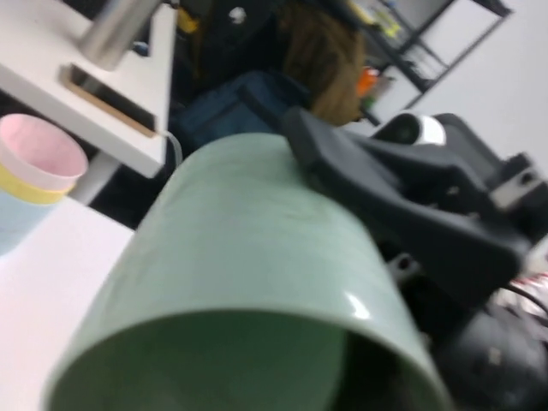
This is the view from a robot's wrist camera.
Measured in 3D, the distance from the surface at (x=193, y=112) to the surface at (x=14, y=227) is 5 ft.
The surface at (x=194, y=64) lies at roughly 6 ft from the camera.
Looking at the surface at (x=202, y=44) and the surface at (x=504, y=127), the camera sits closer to the surface at (x=202, y=44).
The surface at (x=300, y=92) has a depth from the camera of 6 ft.
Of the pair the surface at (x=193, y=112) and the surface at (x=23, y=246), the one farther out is the surface at (x=193, y=112).
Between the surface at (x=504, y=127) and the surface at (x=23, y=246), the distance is 10 ft.
